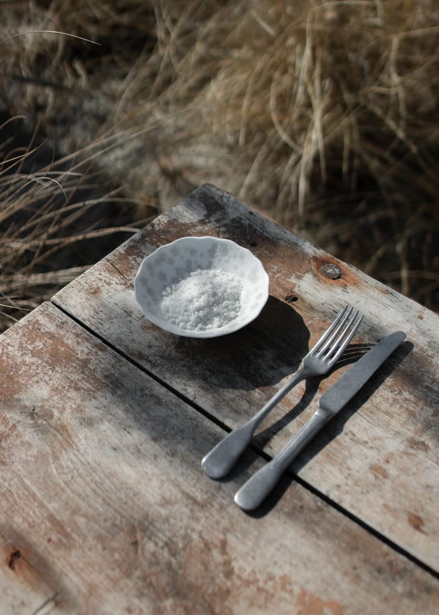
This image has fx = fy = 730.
How far should the jaws open to grab the coarse salt pile, in cm? -> About 6.5 centimeters
narrower than 5 centimeters, the bowl rim? -> Nope
Hey, how wide's the white ceramic bowl, in cm? -> About 11.0 centimeters
Do you think the fork handle seen at <242, 434> or the white ceramic bowl is closer to the camera? -> The fork handle
